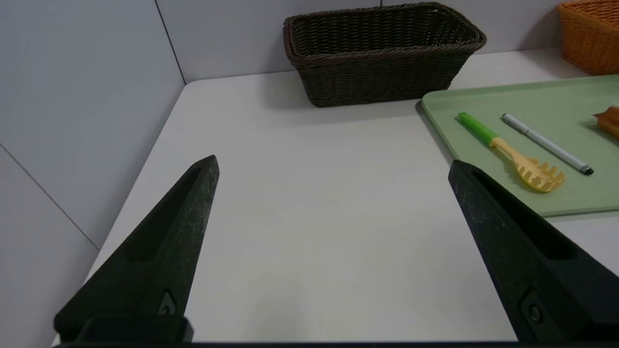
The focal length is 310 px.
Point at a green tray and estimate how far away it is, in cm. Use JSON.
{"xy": [555, 105], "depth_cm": 46.2}
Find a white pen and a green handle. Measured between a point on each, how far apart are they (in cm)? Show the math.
White pen: at (516, 124), depth ≈ 42.8 cm
Green handle: at (467, 120), depth ≈ 43.8 cm
Difference in the image plane ≈ 6.4 cm
Depth difference = 43.8 - 42.8 = 1.0 cm
Straight-line distance = sqrt(difference in the image plane^2 + depth difference^2) = sqrt(6.4^2 + 1.0^2) = 6.5 cm
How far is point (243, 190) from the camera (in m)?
0.384
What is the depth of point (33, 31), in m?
0.286
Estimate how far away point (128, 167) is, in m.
0.424
